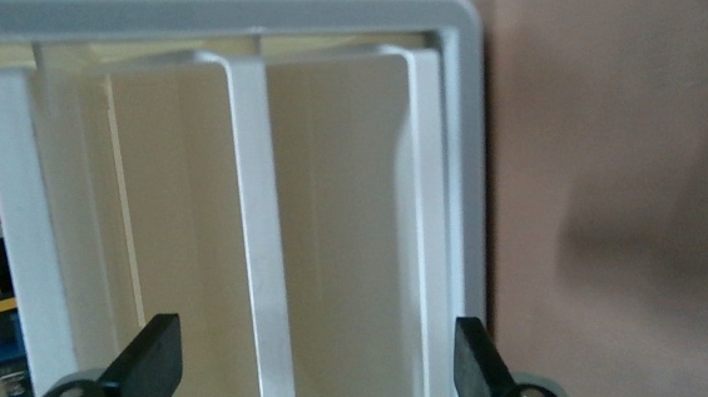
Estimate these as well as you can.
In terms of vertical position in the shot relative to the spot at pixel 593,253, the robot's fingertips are further down.
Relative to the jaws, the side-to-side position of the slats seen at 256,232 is 2.0 cm left.
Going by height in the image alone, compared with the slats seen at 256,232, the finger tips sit lower.
